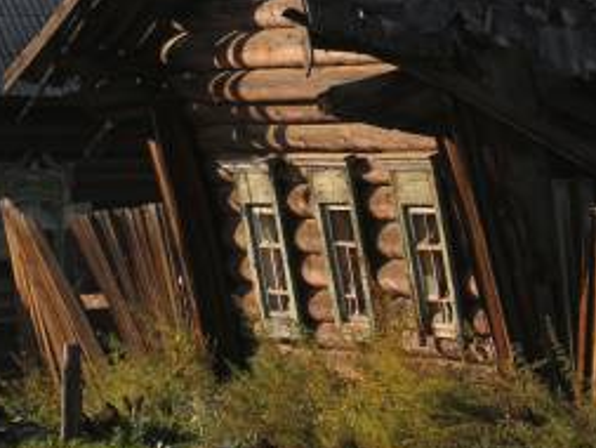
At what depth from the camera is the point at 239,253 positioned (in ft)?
64.9

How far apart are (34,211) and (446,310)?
40.9ft

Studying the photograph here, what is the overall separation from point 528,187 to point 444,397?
5.55 feet

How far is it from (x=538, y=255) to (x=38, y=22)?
1601 cm

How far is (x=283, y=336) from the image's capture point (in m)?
19.0

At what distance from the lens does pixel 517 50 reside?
15.7 meters

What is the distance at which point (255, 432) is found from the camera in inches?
661

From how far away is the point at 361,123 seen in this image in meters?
17.1

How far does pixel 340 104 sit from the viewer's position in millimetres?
15282

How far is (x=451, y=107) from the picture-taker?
15.5 metres

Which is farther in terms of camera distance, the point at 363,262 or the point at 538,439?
the point at 363,262

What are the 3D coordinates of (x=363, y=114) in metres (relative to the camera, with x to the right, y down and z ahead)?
(0.46, -0.77, 15.43)

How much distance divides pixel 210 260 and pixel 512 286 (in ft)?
15.0

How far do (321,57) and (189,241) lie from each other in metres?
2.77

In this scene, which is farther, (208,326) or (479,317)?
(208,326)

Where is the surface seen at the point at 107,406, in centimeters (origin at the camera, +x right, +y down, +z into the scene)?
(-161, 155, 1885)

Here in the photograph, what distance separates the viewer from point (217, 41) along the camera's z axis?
18.8 metres

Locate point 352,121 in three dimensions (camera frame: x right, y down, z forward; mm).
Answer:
(402, -759, 16294)

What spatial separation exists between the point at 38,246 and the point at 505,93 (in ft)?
21.8

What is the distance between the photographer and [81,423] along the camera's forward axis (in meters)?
18.1
